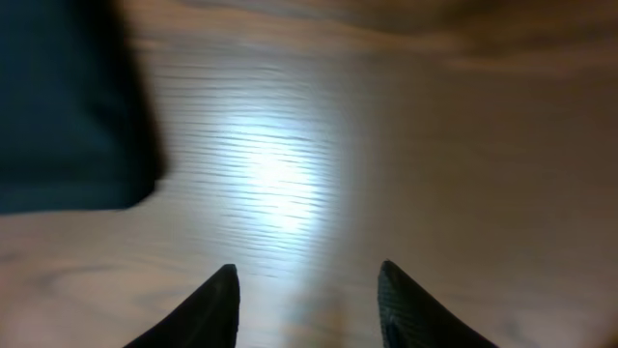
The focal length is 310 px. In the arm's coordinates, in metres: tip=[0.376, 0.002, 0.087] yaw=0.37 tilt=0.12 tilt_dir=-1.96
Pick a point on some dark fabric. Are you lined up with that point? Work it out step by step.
Dark fabric: at (80, 163)
Spot straight below the gripper: (321, 147)
Offset right in the image: about -0.156 m
Offset up in the image: about -0.018 m
Image right, in the arm's axes = (cos(yaw), sin(yaw)) = (cos(0.37), sin(0.37)) = (0.932, 0.362)
Image up, in the arm's axes = (-sin(yaw), cos(yaw)) = (-0.362, 0.932)
Move = offset right * image right + offset up * image up = -0.156 * (0.932, 0.362) + (-0.018) * (-0.362, 0.932) = (-0.139, -0.073) m
Goal = tip + move = (0.376, 0.002) + (-0.139, -0.073) = (0.237, -0.071) m
Length of the move = sqrt((-0.139)^2 + (-0.073)^2) = 0.157 m
Lined up (within 0.02 m)? 0.157 >= 0.02, so no
